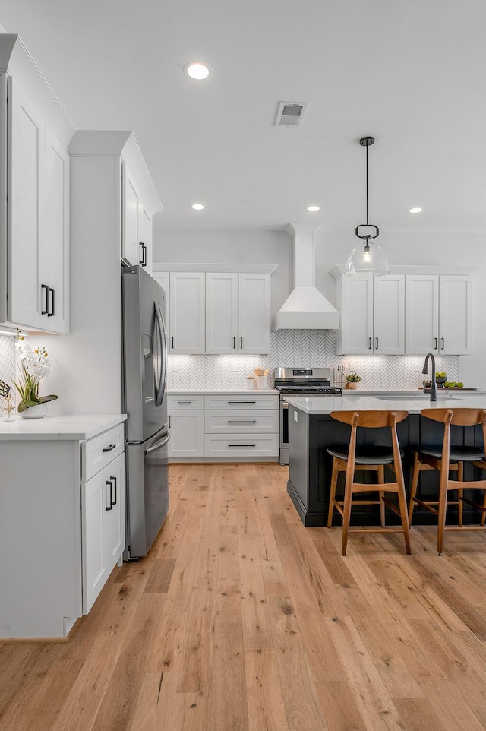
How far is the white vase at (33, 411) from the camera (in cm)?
238.5
